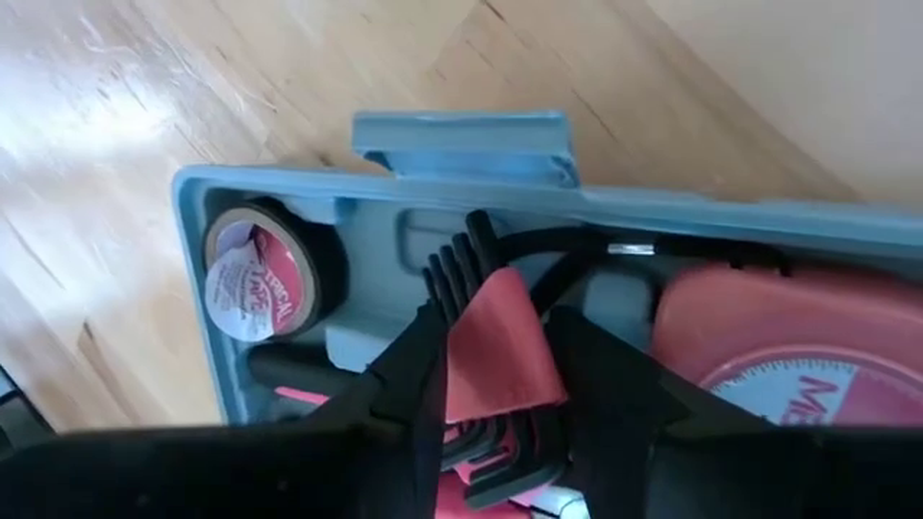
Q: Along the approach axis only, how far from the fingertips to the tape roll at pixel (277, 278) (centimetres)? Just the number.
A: 2.6
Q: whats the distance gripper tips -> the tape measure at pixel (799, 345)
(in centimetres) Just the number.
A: 5.6
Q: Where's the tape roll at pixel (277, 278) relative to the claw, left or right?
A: left
